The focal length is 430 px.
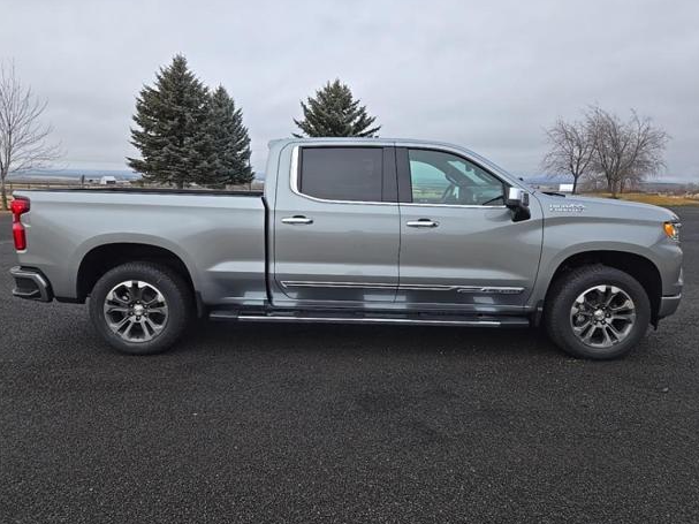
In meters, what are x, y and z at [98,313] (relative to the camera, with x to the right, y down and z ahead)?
(-2.19, 0.45, 3.77)

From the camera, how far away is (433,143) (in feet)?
12.9

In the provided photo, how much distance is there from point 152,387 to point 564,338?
3.41m

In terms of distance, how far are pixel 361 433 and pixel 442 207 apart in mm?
1990

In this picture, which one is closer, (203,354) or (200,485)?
(200,485)

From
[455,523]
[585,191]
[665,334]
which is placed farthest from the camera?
[585,191]

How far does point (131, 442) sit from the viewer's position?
253cm

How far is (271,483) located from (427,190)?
2629 mm

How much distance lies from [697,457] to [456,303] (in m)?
1.87

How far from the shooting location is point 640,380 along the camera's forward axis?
3.48 m

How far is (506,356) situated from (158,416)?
2.88 metres

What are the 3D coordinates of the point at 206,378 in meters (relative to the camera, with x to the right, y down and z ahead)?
(-1.13, 0.92, 3.40)

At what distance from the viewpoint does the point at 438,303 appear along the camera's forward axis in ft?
12.6

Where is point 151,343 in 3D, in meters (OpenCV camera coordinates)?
(-1.74, 0.72, 3.80)

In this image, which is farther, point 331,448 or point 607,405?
point 607,405

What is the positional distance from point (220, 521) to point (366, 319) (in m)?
2.03

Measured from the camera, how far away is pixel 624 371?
3.64 metres

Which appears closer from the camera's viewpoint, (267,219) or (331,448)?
(331,448)

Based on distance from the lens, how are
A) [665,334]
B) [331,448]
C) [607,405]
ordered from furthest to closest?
[665,334] > [607,405] > [331,448]

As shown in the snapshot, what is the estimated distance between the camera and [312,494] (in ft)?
7.01

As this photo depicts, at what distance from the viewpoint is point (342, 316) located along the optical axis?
376 cm

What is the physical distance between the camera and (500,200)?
3.78 metres

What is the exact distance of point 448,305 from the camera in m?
3.84
